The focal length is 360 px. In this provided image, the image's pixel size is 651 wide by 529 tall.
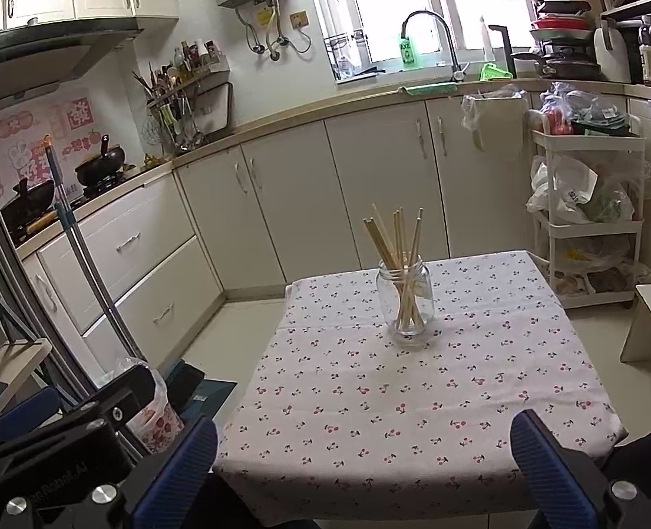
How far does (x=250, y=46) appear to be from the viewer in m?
1.690

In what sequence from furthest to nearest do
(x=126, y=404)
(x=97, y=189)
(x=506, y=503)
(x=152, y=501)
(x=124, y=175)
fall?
1. (x=124, y=175)
2. (x=97, y=189)
3. (x=506, y=503)
4. (x=126, y=404)
5. (x=152, y=501)

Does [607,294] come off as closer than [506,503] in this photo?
No

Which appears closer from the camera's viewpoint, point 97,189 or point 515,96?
point 515,96

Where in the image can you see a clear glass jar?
(405, 301)

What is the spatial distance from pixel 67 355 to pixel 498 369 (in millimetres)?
749

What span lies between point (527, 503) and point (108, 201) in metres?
1.491

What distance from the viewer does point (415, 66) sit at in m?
1.566

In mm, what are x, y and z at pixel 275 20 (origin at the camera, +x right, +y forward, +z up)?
(-294, 1580, 1287)

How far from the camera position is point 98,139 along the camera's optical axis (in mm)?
1687

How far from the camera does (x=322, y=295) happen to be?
2.470ft

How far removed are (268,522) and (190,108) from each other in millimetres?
1988

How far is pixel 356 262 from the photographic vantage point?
5.056 ft

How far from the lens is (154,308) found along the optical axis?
1388mm

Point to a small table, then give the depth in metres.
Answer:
(350, 393), 0.479 metres

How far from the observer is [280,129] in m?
1.348

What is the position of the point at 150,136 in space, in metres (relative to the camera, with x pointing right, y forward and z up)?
(-1.072, 1.940, 0.807)

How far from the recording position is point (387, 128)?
1.230 metres

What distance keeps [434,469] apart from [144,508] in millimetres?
346
